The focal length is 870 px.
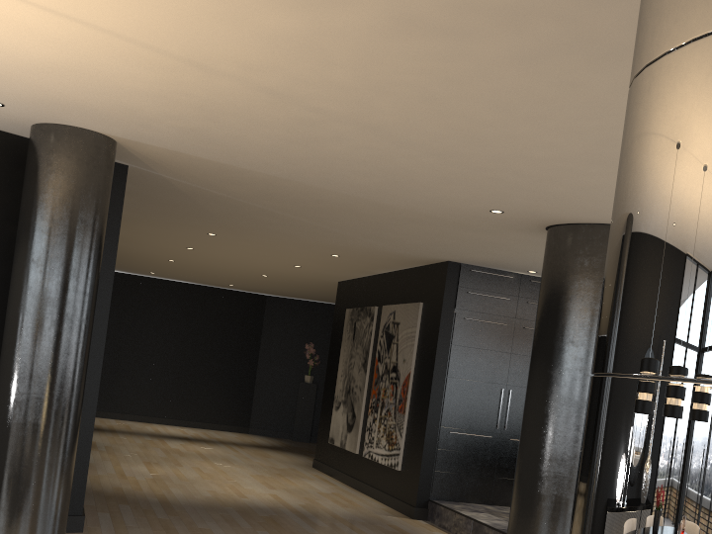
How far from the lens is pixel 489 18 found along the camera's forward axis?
3.25 m

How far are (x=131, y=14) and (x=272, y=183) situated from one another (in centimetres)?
296

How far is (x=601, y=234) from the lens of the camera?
21.2 ft

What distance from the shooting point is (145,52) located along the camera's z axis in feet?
13.2

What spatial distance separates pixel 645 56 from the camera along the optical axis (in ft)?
5.80

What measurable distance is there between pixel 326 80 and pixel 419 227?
3.57 metres

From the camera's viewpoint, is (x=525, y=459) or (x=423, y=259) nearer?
(x=525, y=459)

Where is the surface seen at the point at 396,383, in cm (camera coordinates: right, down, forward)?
(46, 133, 996)

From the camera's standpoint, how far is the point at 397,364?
1002 centimetres

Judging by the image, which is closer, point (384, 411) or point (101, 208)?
point (101, 208)

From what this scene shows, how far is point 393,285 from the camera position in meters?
10.7

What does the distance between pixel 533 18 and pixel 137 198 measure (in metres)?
5.34

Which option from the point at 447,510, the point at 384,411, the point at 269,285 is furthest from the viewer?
the point at 269,285

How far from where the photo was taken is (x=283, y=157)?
5685 mm

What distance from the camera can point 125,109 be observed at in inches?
197

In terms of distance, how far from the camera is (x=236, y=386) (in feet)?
54.7

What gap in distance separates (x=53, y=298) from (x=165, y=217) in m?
3.44

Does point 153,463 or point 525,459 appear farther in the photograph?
point 153,463

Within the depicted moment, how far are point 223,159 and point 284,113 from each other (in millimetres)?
1343

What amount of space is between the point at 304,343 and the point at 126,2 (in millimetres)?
13679

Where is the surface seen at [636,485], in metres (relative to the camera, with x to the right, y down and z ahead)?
(0.49, 0.38, 1.51)

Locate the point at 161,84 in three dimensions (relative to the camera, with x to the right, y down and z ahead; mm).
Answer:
(-977, -909, 4469)

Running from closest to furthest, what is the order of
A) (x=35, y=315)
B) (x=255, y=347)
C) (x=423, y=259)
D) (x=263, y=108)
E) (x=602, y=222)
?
(x=263, y=108) → (x=35, y=315) → (x=602, y=222) → (x=423, y=259) → (x=255, y=347)
